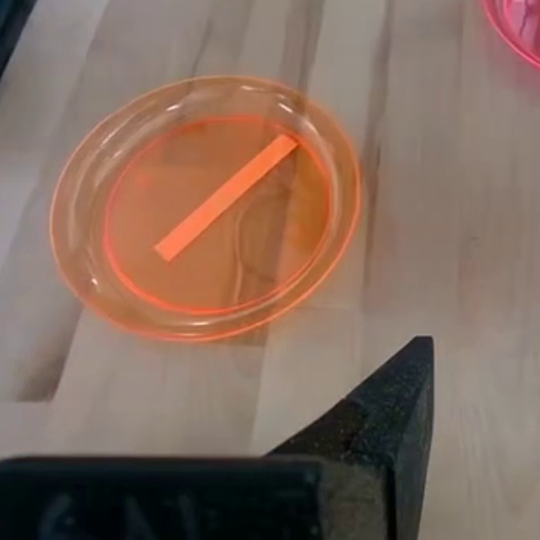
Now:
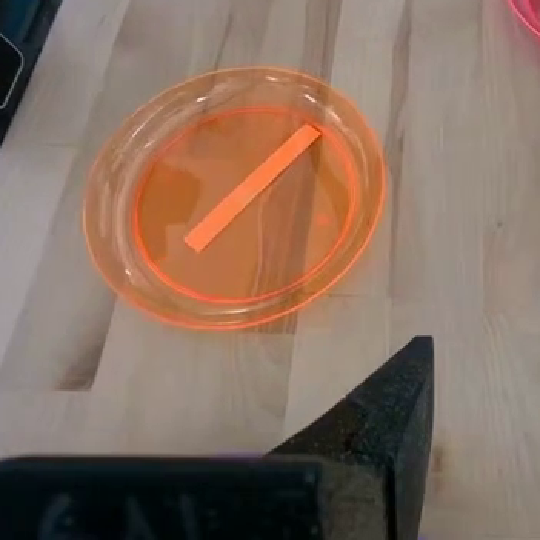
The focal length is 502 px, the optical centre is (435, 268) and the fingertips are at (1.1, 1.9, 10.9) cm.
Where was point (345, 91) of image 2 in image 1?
[322, 102]
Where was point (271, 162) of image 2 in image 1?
[246, 171]
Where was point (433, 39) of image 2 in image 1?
[413, 51]
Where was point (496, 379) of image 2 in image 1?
[467, 393]
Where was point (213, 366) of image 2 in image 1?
[180, 379]
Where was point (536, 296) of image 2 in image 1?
[509, 311]
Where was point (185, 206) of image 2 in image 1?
[156, 215]
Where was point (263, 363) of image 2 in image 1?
[232, 376]
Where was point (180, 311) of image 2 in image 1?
[148, 321]
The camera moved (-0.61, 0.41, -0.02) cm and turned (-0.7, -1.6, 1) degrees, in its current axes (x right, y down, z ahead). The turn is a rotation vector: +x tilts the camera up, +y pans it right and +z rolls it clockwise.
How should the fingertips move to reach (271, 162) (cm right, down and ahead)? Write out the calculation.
Same point in image 1: (246, 171)
Lens distortion: small
Without the rotation = (246, 171) rotated by (0.7, 1.6, -1) degrees = (260, 169)
Disparity in x = 260 - 271 = -11 px
Pixels from centre = 260 - 435 = -175 px
Depth = (focal length × move right - pixels from centre × move ahead) / disparity = (502 × (-0.61) - (-175) × (-0.02)) / (-11) = (-306.22 - 3.5) / (-11) = -309.72 / (-11) = 28.2 cm
Right of the camera = (x - centre x) × depth / focal length = (271 - 435) × 28.2 / 502 = -9.2 cm
Down from the camera = (y - centre y) × depth / focal length = (162 - 268) × 28.2 / 502 = -6.0 cm
From the fingertips = (right, down, depth) - fingertips = (-9.2, -6.0, 28.2) - (1.1, 1.9, 10.9) = (-10.3, -7.9, 17.3) cm
Would closing now pinch that exact spot? no
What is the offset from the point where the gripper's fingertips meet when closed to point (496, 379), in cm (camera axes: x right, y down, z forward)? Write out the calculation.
Same point in image 1: (467, 393)
Lens distortion: small, but the shift is too small to rely on once the turn is undone
Depth by eye ≈ 24.0 cm
Right of the camera = (x - centre x) × depth / focal length = (496 - 435) × 24.0 / 502 = 2.9 cm
Down from the camera = (y - centre y) × depth / focal length = (379 - 268) × 24.0 / 502 = 5.3 cm
From the fingertips = (right, down, depth) - fingertips = (2.9, 5.3, 24.0) - (1.1, 1.9, 10.9) = (1.8, 3.4, 13.1) cm
Would closing now pinch that exact spot? no
